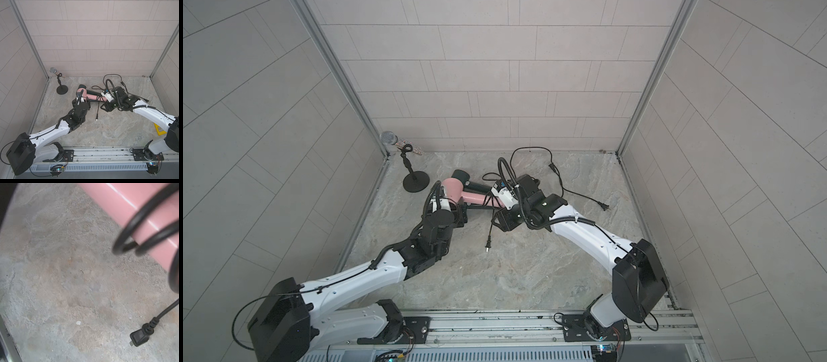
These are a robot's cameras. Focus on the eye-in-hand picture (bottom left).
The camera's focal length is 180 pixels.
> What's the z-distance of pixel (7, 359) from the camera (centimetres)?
39.9 centimetres.
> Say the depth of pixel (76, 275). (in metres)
0.352 metres.
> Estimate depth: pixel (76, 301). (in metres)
0.339 metres.
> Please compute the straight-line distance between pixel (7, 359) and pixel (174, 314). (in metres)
0.330 metres.
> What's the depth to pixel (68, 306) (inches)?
13.6 inches.
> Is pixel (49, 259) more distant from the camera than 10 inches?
Yes.
